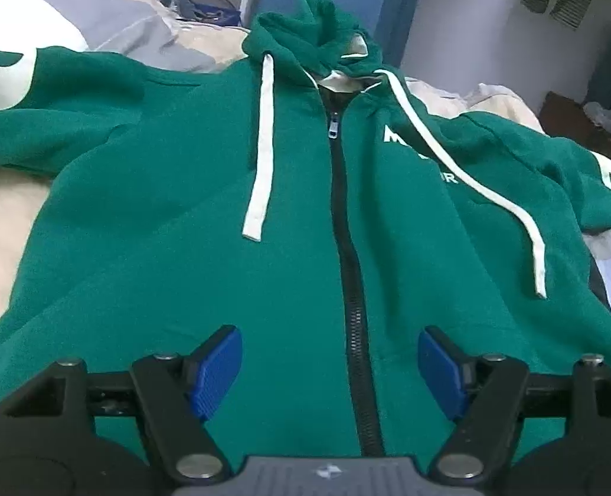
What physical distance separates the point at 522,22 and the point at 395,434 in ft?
8.568

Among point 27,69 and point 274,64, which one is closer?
point 27,69

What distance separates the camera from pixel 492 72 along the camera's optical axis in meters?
2.311

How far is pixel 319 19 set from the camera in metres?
0.608

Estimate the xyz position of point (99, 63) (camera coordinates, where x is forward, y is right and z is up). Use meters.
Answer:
(0.415, -0.225, 0.197)

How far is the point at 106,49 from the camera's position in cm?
43.8

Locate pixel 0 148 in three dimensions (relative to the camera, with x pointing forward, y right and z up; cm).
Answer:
(31.3, -26.5, 8.3)

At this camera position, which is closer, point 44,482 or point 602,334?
point 44,482

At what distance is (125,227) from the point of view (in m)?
0.306

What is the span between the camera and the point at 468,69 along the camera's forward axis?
7.631ft

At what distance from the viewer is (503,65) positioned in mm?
2276

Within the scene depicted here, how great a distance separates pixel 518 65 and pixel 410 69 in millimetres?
657

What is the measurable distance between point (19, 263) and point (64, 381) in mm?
227

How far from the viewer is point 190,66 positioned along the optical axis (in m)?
0.588

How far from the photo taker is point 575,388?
0.258 feet

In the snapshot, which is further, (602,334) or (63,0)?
(63,0)

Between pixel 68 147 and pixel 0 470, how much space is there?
0.346 m
